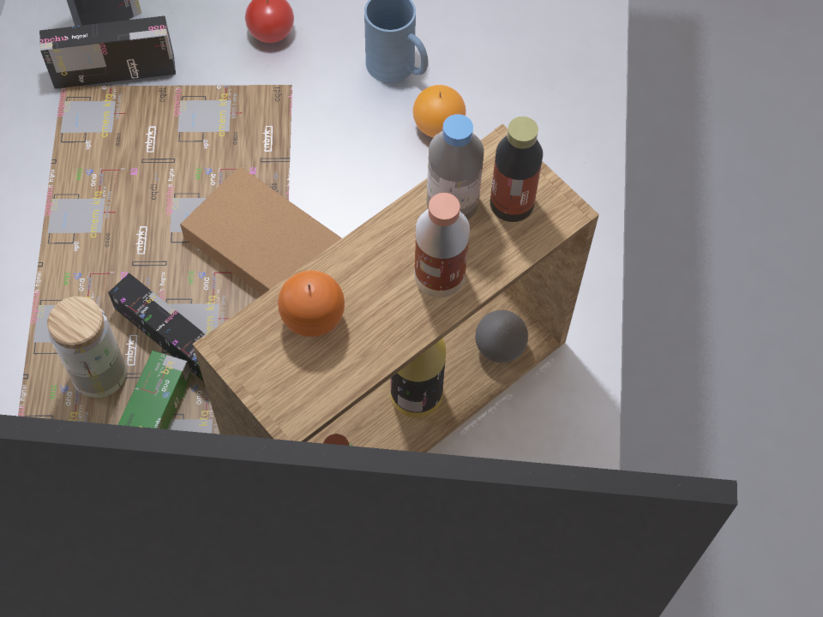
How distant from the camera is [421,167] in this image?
1.82m

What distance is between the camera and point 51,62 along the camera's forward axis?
1827 millimetres

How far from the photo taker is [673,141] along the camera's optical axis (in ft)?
8.57

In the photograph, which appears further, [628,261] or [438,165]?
[628,261]

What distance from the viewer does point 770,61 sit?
2.71m

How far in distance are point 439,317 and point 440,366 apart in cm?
18.1

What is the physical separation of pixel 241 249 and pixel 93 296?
0.666 ft

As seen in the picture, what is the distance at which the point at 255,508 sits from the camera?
3.735ft

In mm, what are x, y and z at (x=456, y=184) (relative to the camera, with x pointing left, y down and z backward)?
(-46, -127, -1347)

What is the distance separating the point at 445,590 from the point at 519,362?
433 millimetres

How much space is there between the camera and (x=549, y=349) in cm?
168.4

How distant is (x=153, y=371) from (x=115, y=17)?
58.8 cm

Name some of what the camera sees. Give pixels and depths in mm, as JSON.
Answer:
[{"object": "box", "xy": [255, 231], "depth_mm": 1730}, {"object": "ball", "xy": [501, 336], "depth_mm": 1621}]

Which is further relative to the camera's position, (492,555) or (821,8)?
(821,8)

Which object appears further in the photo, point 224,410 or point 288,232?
point 288,232

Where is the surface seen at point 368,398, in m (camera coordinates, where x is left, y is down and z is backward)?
(0.054, 0.113, -1.649)

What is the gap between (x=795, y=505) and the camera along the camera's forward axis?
2266 millimetres

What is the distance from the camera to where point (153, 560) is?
1309 mm
